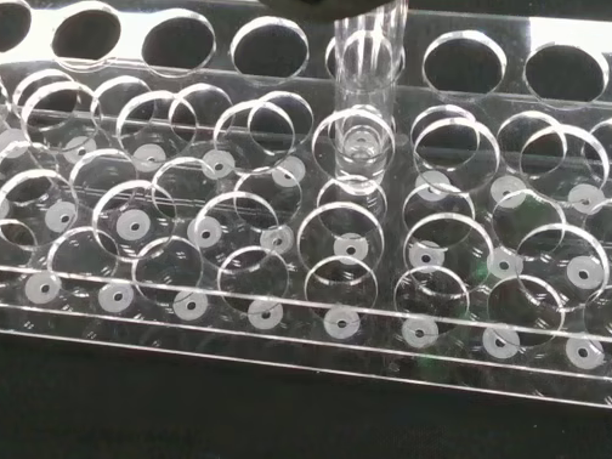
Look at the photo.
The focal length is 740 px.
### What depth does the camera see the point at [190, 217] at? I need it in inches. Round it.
Around 10 inches.

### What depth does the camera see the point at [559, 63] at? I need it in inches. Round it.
Around 10 inches.

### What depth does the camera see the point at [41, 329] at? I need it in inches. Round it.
Around 9 inches.

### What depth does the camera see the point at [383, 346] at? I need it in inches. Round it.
Around 9 inches.

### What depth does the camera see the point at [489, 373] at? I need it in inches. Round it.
Around 9 inches.

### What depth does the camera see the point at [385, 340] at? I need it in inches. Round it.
Around 9 inches.

